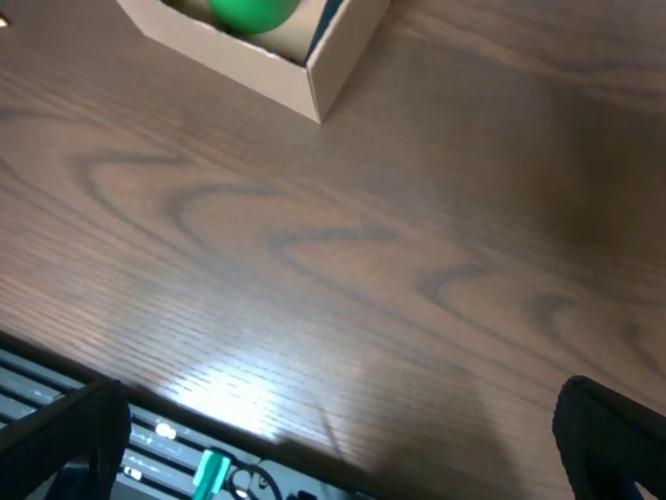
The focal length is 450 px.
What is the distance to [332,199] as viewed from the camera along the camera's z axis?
39.6cm

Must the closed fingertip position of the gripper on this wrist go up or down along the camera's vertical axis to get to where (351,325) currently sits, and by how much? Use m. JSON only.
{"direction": "down", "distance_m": 0.030}

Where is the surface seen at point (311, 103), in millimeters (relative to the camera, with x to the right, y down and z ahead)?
(-17, -118, 364)

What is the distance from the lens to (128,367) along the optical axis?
0.389 metres

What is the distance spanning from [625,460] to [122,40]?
0.487 metres

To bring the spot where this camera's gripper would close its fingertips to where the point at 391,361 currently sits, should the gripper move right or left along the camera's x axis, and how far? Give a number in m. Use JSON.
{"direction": "right", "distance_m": 0.049}

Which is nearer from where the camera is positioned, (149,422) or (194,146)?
(149,422)

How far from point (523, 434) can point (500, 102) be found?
0.932 ft

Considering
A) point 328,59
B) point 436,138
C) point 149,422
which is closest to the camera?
point 328,59

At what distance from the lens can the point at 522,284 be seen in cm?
37.8

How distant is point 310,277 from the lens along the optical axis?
15.32 inches

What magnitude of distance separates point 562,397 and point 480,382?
0.984ft

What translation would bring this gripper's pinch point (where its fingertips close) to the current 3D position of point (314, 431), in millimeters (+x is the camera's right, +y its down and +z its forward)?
(-16, 116, 280)

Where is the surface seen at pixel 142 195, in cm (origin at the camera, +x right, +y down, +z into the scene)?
(-17.1, -4.9, 40.5)

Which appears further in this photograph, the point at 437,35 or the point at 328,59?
the point at 437,35

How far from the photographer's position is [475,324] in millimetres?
377

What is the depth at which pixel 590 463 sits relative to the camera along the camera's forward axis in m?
0.083

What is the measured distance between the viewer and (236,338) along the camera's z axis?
387 mm

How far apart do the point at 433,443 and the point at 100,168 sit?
1.239ft

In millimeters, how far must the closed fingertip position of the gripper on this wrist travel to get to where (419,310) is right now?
295

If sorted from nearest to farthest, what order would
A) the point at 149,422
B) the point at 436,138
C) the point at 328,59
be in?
the point at 328,59
the point at 149,422
the point at 436,138

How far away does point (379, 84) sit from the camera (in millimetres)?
405

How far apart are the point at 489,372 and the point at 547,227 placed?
13.4 cm

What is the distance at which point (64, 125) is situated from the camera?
417 millimetres

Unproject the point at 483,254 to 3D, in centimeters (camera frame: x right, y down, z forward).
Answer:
(12.9, 0.4, 38.3)

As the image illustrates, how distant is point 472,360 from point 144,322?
0.282 meters

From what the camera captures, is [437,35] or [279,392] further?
[437,35]
